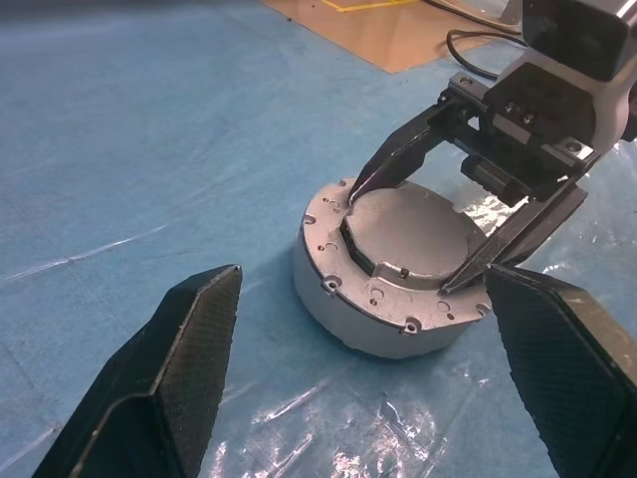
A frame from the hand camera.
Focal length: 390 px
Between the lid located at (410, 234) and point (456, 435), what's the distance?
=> 0.084 metres
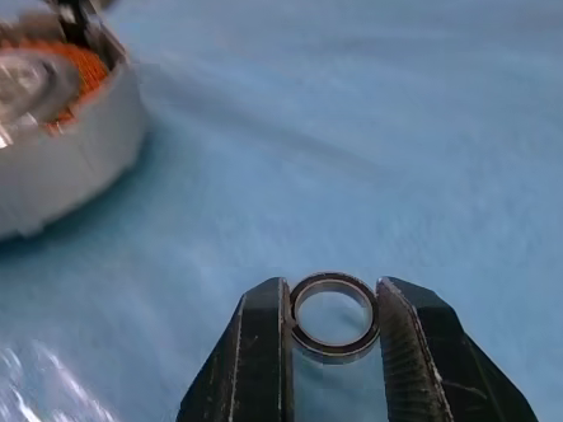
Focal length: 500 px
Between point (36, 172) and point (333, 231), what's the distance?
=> 0.080 metres
